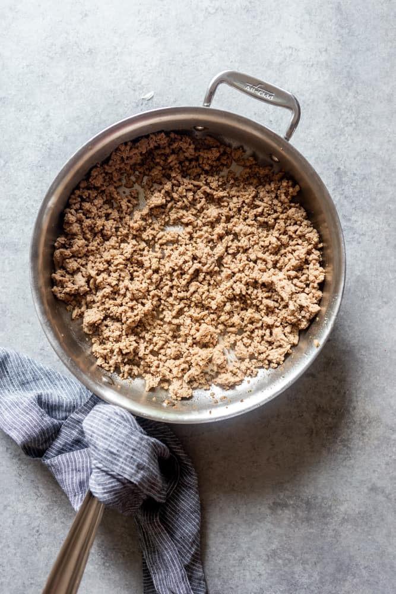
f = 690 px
Wider than 16 centimetres? I mean the frying pan @ (227, 135). Yes.
Please tell me the depth of the skillet handle @ (258, 94) as seen from the camera. Measure in centimeters. About 65.8 centimetres.
What's the camera's distance to the frying pan @ (227, 135)? Measure in centimeters. About 70.5 centimetres.
Measure longest side of the skillet handle @ (258, 94). Measure in centimeters. About 8.8 centimetres.
